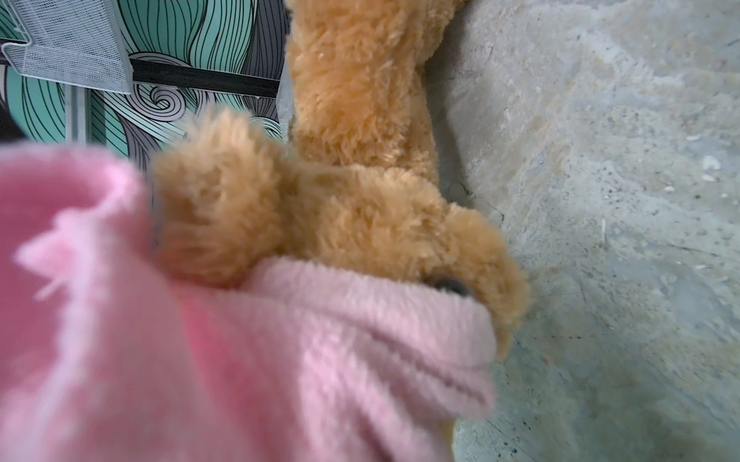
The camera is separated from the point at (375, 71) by 0.146 meters.
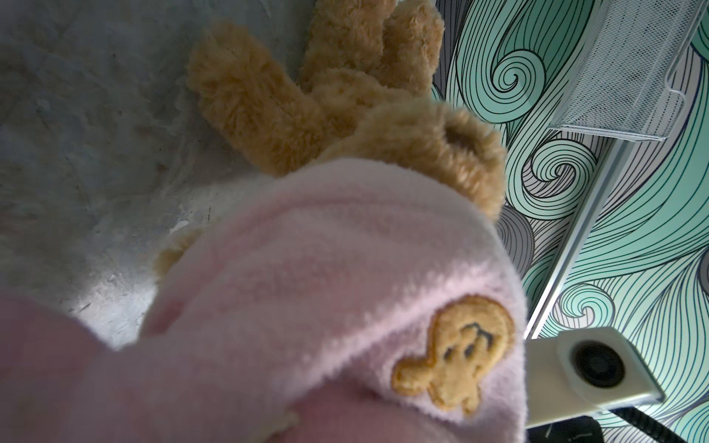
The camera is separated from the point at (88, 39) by 0.094 meters.
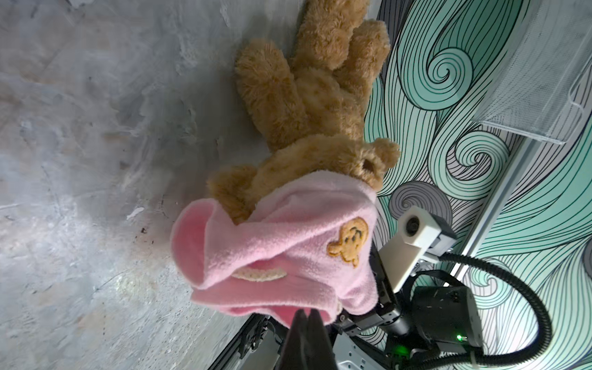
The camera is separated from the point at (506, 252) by 0.594 meters.
